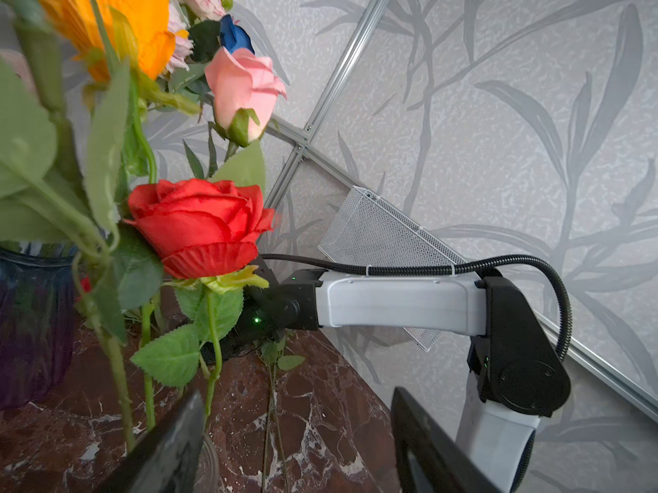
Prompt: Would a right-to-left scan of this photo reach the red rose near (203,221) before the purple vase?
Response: Yes.

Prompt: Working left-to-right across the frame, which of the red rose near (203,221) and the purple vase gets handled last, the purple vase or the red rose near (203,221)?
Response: The red rose.

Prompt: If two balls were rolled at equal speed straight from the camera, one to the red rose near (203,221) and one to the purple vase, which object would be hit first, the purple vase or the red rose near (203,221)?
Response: The red rose.

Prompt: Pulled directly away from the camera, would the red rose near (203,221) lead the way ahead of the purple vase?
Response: No.

